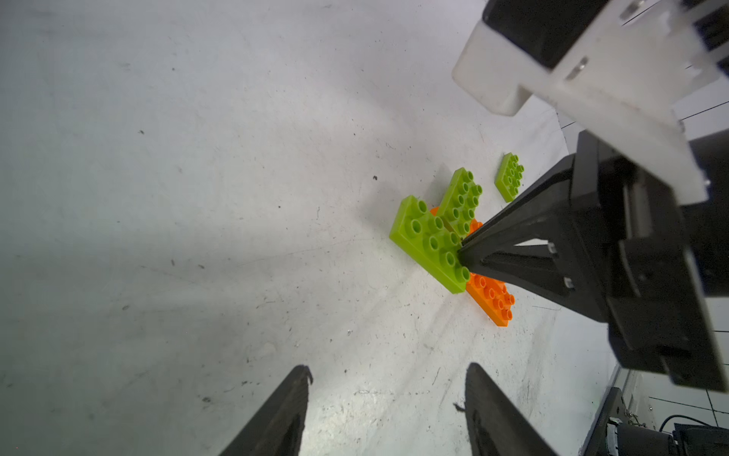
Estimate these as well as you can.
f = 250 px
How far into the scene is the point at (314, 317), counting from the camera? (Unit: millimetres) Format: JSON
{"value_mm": 142}
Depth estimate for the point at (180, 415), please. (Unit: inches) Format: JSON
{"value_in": 4.0}
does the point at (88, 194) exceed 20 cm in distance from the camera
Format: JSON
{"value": false}
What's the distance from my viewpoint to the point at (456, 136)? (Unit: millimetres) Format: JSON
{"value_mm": 280}
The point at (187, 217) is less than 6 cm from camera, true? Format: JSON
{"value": false}
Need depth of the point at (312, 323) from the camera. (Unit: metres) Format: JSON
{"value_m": 0.141}
